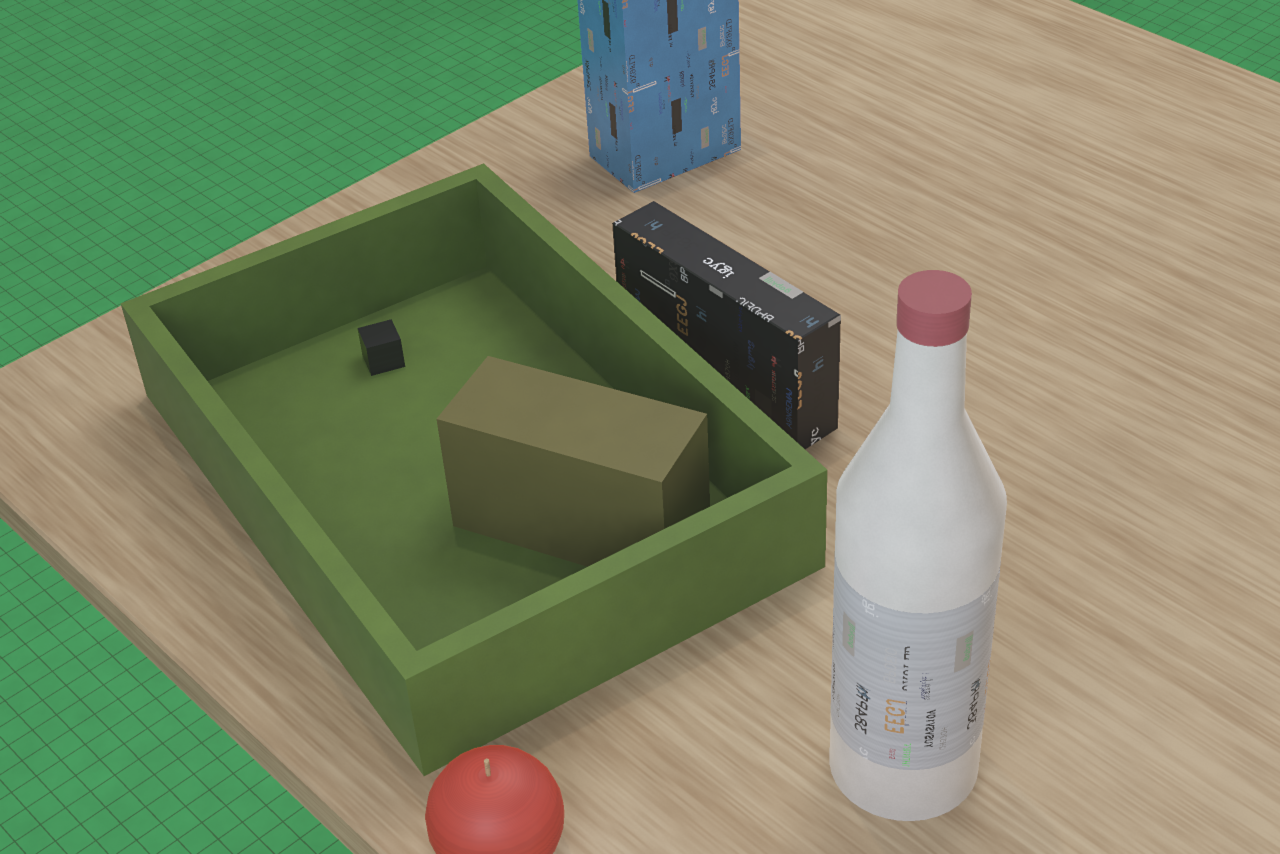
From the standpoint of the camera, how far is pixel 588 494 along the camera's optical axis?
1.051m

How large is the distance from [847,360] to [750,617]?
23.4 cm

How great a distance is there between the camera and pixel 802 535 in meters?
1.056

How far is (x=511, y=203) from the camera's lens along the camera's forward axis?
124.5cm

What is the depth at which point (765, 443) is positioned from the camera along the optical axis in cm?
105.7

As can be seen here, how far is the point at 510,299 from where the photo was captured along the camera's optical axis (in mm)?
1286

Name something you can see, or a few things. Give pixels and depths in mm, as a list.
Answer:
- cube [381, 347]: 1220 mm
- box [736, 318]: 1139 mm

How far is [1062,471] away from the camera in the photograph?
44.73 inches

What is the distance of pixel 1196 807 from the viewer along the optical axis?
0.947m

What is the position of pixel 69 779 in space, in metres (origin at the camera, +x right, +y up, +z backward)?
(-0.626, -0.387, -2.090)

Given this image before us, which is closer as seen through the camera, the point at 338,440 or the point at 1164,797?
the point at 1164,797

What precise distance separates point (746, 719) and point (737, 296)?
266 millimetres

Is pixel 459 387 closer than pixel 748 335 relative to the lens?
No

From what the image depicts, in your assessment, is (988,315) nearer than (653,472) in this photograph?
No

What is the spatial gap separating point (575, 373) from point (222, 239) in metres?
1.757

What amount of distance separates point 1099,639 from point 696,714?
224 millimetres

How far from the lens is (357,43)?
10.792 feet

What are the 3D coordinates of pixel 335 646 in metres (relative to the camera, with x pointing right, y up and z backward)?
(-0.167, -0.120, -1.043)
